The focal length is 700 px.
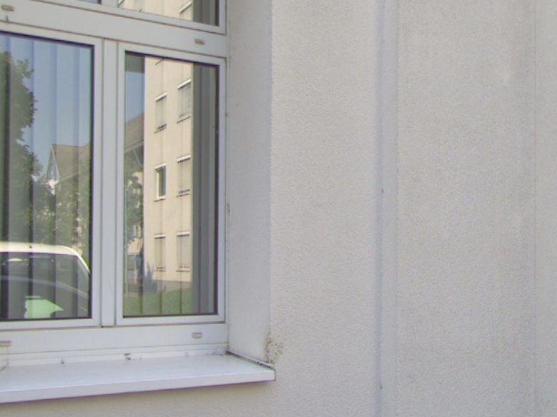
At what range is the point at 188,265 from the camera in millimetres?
3734

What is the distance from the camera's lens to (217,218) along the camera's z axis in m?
3.30

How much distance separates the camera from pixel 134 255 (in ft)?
11.8

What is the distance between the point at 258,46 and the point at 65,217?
48.8 inches

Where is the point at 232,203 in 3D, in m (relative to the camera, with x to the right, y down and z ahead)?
(-0.21, -0.02, 3.14)

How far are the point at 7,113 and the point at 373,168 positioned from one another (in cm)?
173

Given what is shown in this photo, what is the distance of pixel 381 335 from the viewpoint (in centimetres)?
316

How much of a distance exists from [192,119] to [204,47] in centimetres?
58

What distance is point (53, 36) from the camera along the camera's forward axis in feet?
10.1

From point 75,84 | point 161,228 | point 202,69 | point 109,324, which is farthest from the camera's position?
point 161,228

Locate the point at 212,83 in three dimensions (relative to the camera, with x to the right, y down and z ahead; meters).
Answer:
(-0.31, -0.55, 3.28)

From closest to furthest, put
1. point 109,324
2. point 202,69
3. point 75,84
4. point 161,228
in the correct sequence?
point 109,324, point 75,84, point 202,69, point 161,228

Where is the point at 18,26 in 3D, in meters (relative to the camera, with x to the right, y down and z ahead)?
(-1.06, -0.71, 2.89)

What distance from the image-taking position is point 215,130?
10.8 feet

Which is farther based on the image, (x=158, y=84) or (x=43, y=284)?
(x=158, y=84)

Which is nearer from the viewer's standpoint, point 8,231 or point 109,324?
point 109,324

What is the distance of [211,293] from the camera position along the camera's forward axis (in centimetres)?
324

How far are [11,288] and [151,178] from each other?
33.2 inches

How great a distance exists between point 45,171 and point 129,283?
2.18ft

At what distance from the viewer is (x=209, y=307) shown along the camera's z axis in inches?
129

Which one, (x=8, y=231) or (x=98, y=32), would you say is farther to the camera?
(x=8, y=231)

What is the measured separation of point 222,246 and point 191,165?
27.8 inches

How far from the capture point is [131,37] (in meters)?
3.11
